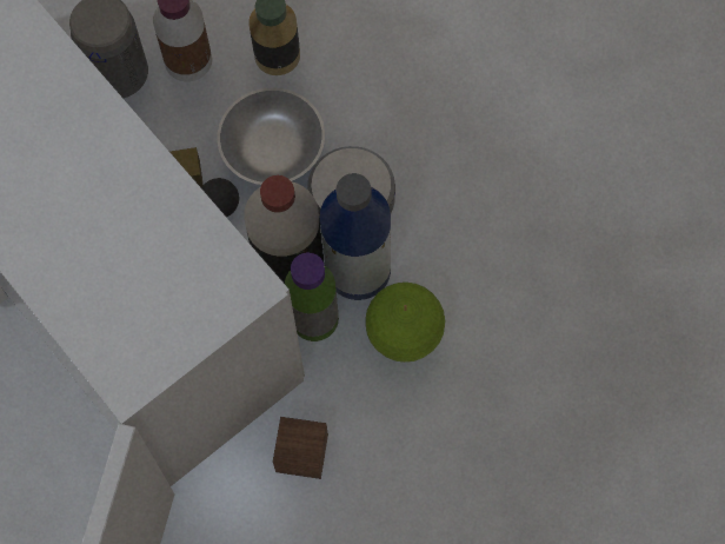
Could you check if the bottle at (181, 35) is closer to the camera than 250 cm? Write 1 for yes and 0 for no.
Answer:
1
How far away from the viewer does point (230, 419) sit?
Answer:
about 141 cm
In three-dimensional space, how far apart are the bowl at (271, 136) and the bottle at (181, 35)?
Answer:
about 14 cm
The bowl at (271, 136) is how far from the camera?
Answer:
about 156 cm
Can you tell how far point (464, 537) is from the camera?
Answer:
about 142 cm
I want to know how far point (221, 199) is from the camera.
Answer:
about 150 cm
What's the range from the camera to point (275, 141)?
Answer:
about 156 cm
